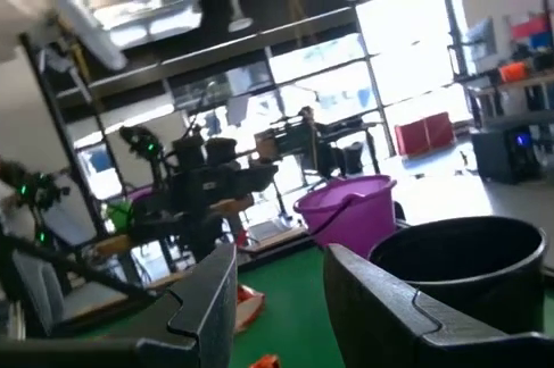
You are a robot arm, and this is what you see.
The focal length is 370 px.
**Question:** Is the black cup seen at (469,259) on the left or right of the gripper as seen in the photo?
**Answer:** right

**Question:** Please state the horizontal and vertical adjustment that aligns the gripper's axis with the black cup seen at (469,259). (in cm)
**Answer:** right 21.2 cm; down 13.6 cm

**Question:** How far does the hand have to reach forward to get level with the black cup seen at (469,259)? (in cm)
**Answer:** 24.2 cm

